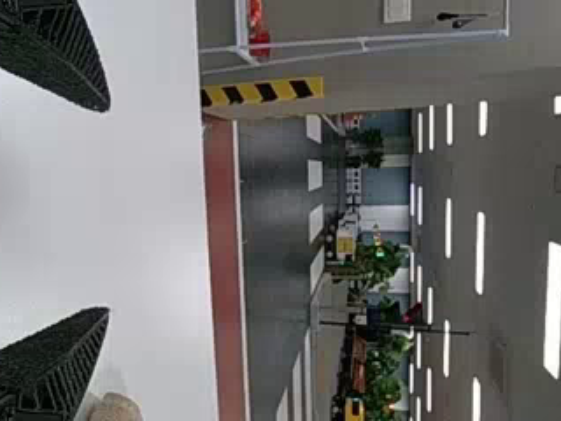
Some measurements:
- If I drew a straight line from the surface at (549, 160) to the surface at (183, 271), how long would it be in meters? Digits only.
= 4.33
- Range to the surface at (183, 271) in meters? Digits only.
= 0.47
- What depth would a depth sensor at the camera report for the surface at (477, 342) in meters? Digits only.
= 6.24
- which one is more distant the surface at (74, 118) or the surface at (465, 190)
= surface at (465, 190)
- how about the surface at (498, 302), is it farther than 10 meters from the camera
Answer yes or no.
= no
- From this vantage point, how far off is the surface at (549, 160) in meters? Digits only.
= 3.78
